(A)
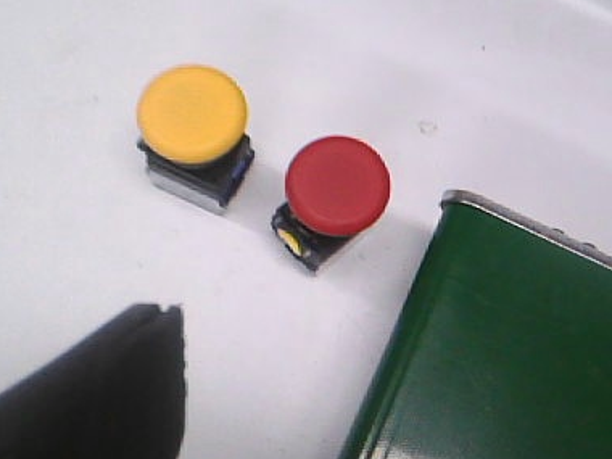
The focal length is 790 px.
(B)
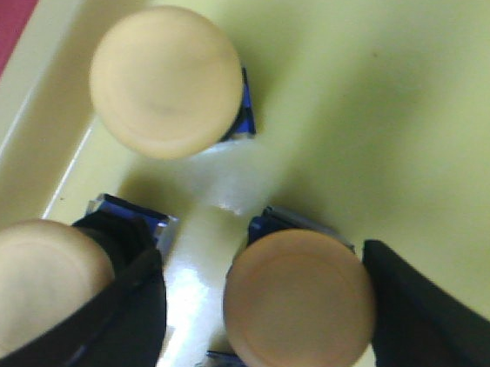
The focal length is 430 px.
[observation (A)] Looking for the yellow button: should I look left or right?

left

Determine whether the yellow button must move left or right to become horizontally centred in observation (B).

right

